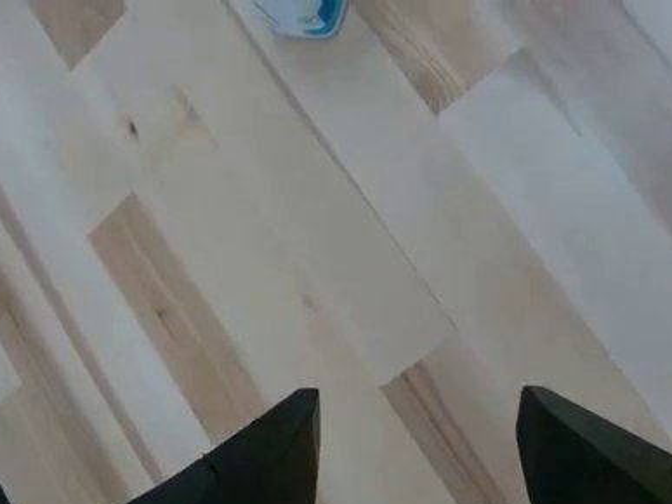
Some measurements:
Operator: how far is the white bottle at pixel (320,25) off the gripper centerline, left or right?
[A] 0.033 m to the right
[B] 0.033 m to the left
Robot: B
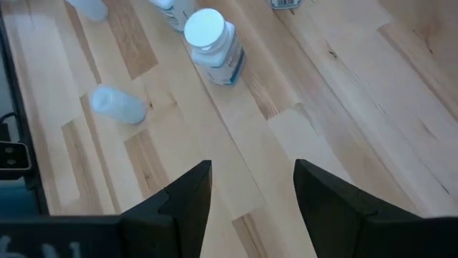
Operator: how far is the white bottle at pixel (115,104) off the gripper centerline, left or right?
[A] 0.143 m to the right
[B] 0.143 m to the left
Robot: B
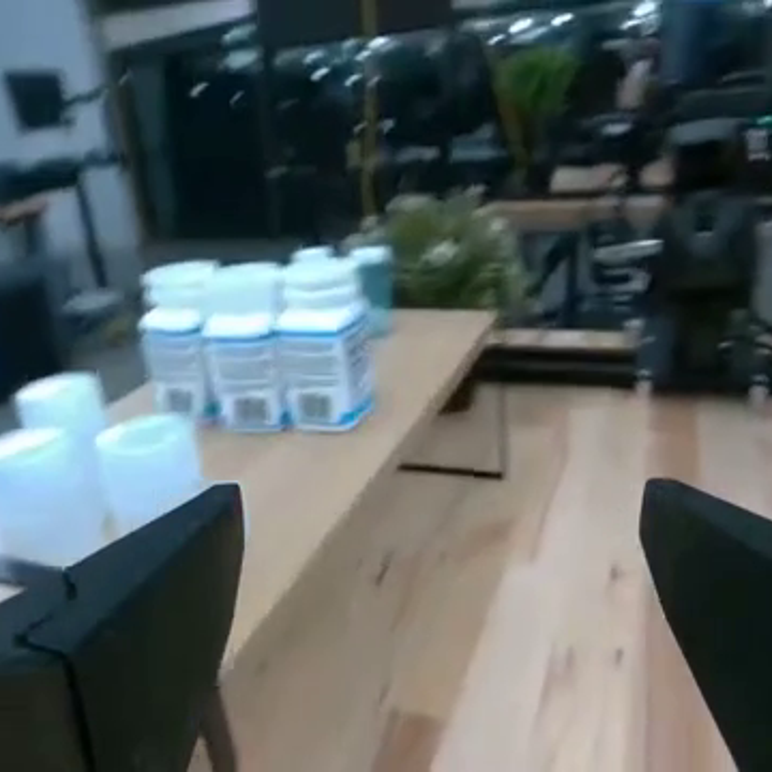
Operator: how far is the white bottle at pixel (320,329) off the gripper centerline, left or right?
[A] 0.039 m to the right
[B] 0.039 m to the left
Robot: B
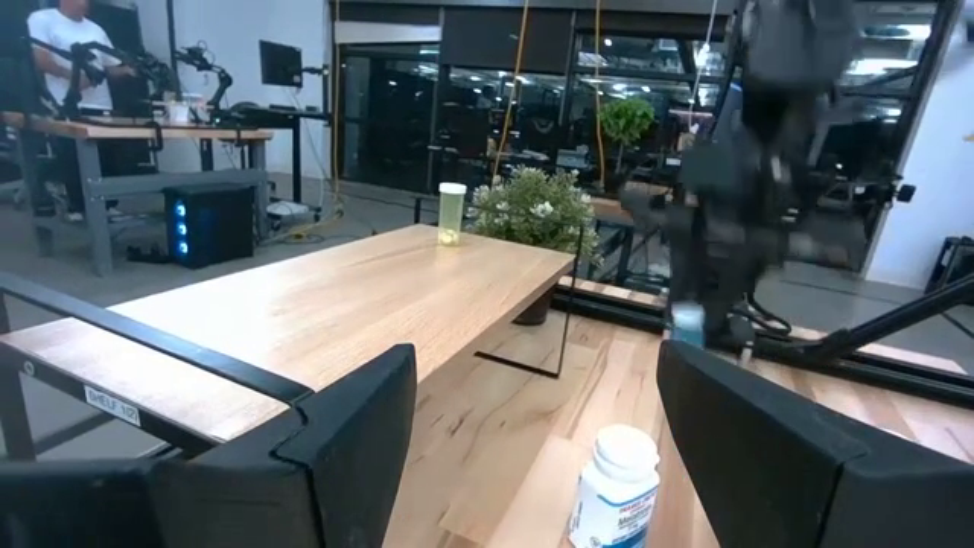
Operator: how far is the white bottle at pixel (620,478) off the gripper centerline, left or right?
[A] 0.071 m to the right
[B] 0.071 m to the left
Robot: A
